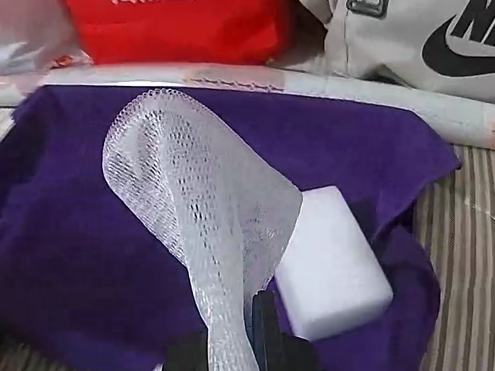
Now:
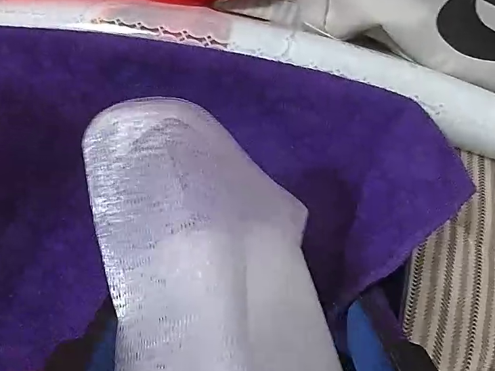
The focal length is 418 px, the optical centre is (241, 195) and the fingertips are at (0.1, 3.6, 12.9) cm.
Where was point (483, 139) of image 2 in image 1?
[465, 132]
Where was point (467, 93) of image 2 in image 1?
[450, 102]
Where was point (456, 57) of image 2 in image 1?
[440, 78]
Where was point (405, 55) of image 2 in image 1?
[406, 83]
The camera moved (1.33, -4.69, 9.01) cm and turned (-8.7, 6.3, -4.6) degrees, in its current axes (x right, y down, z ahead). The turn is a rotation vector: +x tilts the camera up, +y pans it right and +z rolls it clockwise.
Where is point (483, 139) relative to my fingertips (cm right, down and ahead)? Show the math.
Same point in image 1: (465, 132)
Lens distortion: too large to triangulate
Depth by eye ≈ 19.2 cm
Right of the camera ≈ 12.8 cm
Down from the camera ≈ -2.9 cm
Offset = (right, down, depth) − fingertips = (12.8, -2.9, 19.2) − (0.1, 3.6, 12.9) = (12.7, -6.5, 6.3) cm
Between the fingers? no
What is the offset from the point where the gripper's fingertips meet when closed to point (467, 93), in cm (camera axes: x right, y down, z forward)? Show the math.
Same point in image 1: (450, 102)
Lens distortion: significant, but it mostly cancels in the depth
With the camera's turn undone = (450, 102) rotated by (8.7, -6.3, 4.6) degrees = (412, 54)
Disparity in x = 412 − 467 = -55 px
Pixels from centre = 412 − 241 = 171 px
Depth = (focal length × move right − pixels from centre × move ahead) ÷ disparity = (418 × 1.33 − 171 × 9.01) ÷ (-55) = (555.94 − 1540.71) ÷ (-55) = -984.77 ÷ (-55) = 17.9 cm
Right of the camera ≈ 11.1 cm
Down from the camera ≈ -5.0 cm
Offset = (right, down, depth) − fingertips = (11.1, -5.0, 17.9) − (0.1, 3.6, 12.9) = (11.0, -8.6, 5.0) cm
Between the fingers? no
